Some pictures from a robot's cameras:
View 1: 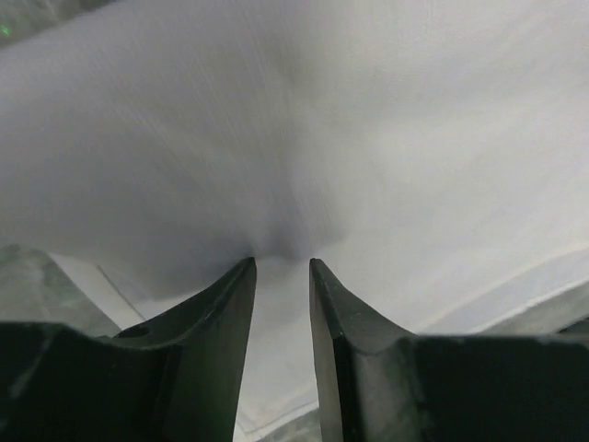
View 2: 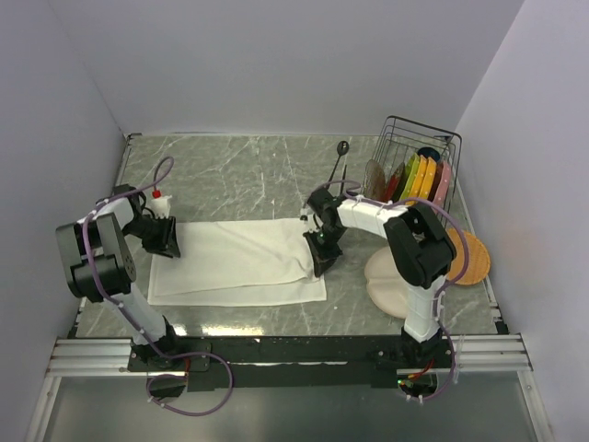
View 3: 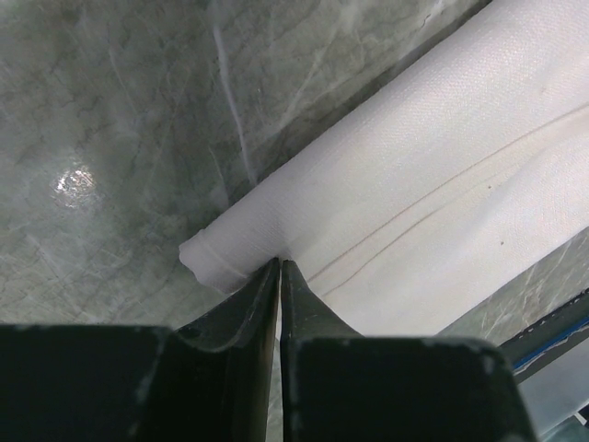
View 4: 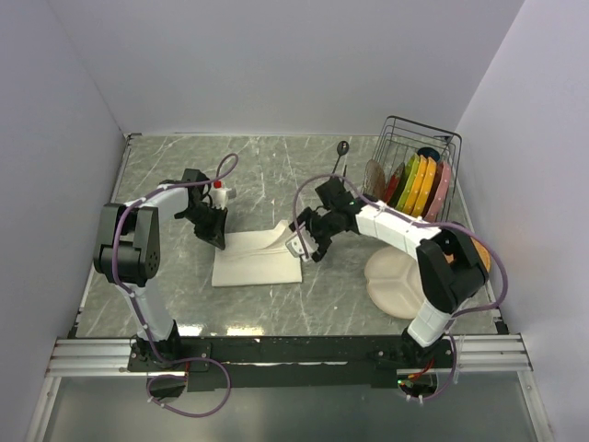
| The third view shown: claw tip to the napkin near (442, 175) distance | 7.9 cm. |
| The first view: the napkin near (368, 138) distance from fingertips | 6.2 cm. |
